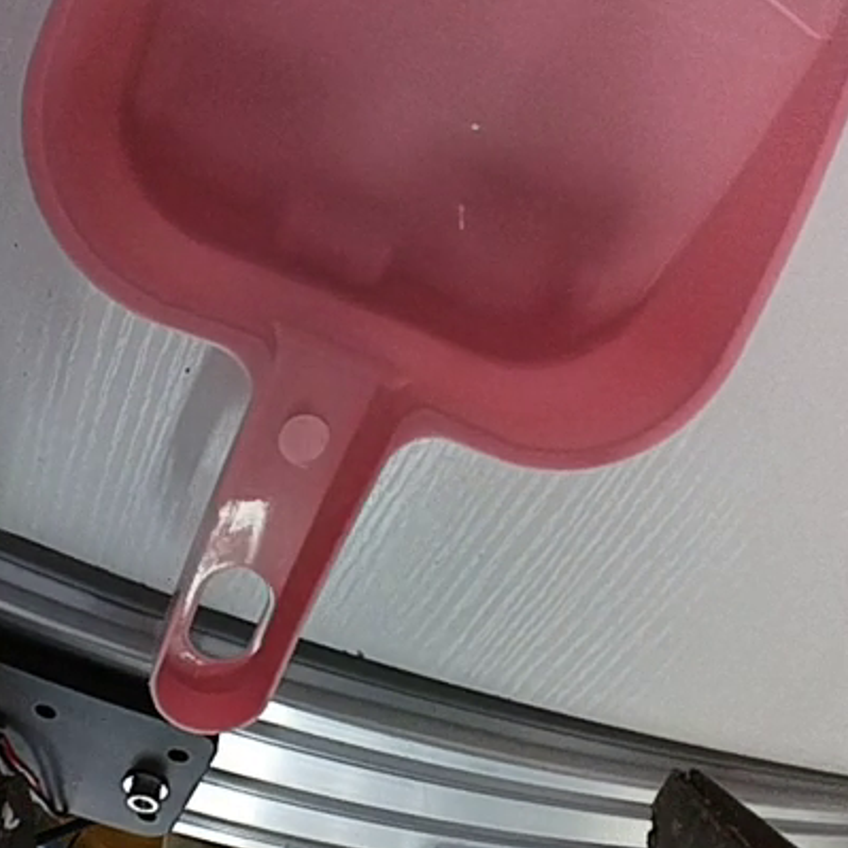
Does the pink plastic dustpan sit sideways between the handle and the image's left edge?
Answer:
no
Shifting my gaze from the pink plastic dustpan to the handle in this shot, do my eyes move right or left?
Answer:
left
